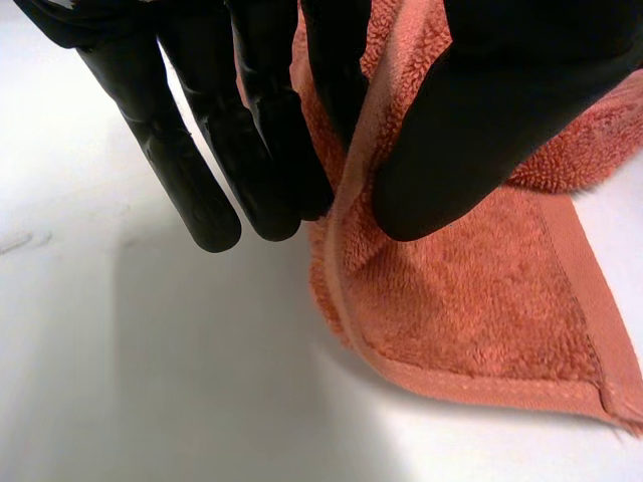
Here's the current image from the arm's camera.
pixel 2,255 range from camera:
22.4 centimetres
